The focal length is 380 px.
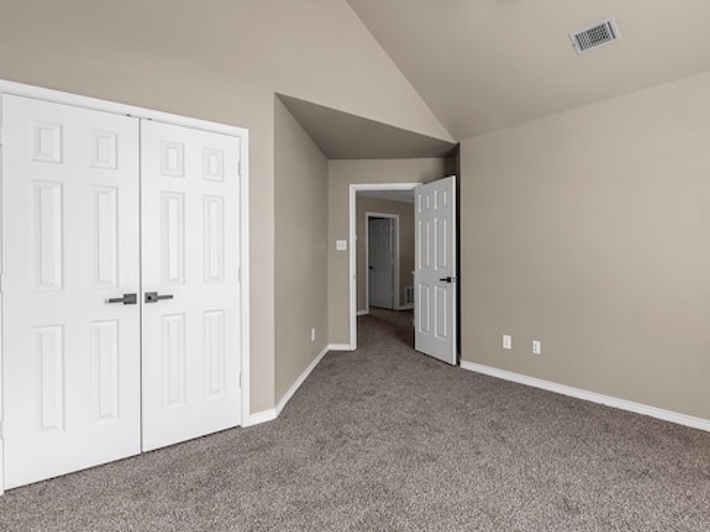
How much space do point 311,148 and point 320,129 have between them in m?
0.37

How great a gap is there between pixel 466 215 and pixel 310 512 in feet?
9.64

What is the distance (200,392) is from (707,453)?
10.4 ft

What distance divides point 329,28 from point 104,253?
223 cm

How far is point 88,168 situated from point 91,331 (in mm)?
905

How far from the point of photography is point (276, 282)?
9.82 feet

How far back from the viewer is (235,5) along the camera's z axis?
2478 mm

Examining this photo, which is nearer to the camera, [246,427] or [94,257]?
[94,257]

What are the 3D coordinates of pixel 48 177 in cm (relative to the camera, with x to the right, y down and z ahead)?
(-160, -48, 213)

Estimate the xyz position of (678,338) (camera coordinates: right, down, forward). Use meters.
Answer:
(2.29, 0.51, 2.52)

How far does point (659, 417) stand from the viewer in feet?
8.66

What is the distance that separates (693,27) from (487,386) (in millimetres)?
2978

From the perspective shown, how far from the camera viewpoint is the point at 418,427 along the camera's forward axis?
8.79ft

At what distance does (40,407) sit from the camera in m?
2.20

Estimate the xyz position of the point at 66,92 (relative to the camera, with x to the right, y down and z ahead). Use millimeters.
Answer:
(-1536, -940, 2129)

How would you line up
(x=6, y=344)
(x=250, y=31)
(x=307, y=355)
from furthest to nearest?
(x=307, y=355) > (x=250, y=31) > (x=6, y=344)

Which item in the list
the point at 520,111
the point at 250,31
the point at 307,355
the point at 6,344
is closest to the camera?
the point at 6,344

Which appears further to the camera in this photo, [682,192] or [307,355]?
[307,355]

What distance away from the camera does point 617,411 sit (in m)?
2.79

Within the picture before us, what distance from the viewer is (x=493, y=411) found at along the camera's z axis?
288 cm

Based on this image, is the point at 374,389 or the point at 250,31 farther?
the point at 374,389

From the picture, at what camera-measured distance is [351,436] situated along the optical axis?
2590 mm

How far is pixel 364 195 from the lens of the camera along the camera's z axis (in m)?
7.00
